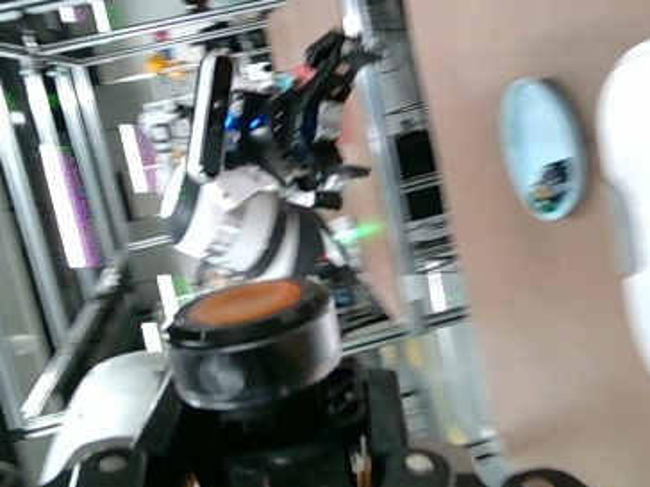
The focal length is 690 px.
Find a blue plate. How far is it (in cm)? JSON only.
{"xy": [543, 148], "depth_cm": 88.3}
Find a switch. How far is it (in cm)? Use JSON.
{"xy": [254, 345], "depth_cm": 12.9}
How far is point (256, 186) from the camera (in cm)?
55.2
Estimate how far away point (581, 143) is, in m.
0.81
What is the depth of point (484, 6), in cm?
99.2
